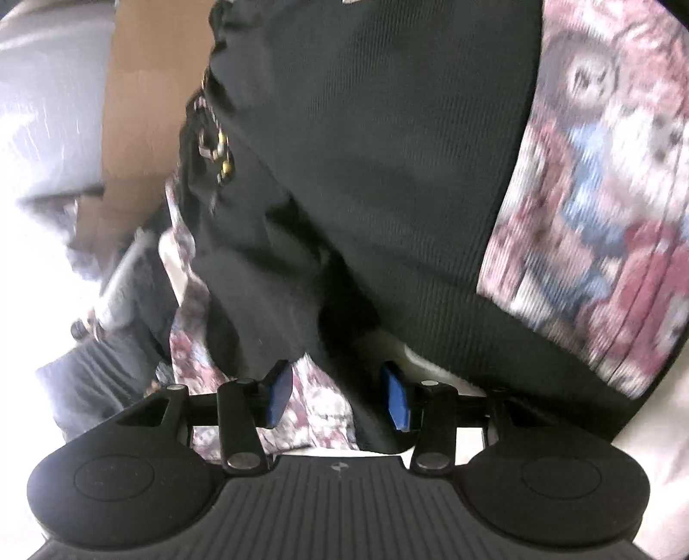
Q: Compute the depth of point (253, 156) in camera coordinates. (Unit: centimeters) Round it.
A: 26 cm
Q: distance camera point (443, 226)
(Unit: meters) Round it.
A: 0.12 m
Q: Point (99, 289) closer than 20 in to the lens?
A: no
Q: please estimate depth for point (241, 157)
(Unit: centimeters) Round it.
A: 28 cm
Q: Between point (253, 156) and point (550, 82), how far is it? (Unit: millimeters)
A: 242 mm
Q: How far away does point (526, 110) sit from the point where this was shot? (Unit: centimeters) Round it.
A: 8 cm
